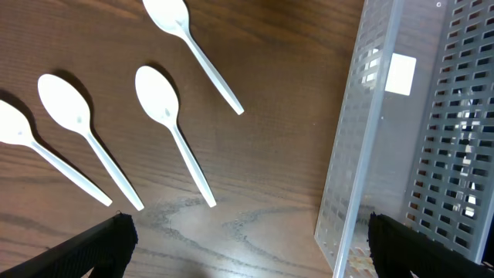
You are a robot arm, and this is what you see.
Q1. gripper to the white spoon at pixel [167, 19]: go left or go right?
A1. left

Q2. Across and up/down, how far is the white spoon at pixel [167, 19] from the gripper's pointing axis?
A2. 3.4 inches to the left and 2.7 inches up

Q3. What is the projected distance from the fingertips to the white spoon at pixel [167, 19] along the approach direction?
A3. 8.6 inches

